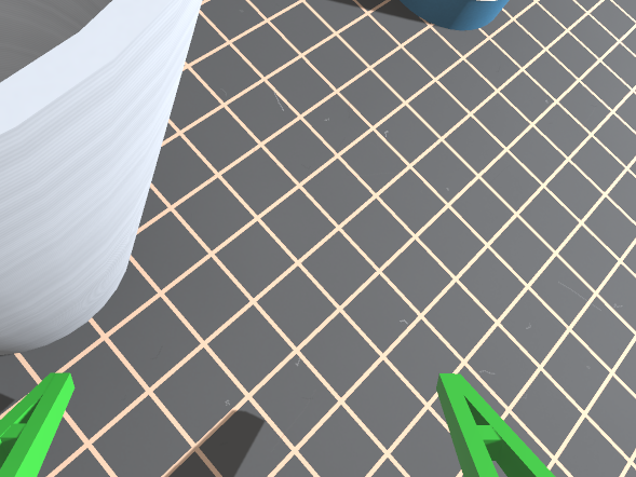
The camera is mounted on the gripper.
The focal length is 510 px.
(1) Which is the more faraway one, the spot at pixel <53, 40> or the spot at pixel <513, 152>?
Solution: the spot at pixel <513, 152>
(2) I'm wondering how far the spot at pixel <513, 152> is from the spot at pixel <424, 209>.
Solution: 46 millimeters
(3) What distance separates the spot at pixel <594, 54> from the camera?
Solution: 222 millimeters
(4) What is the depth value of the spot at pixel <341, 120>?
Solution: 173 millimeters
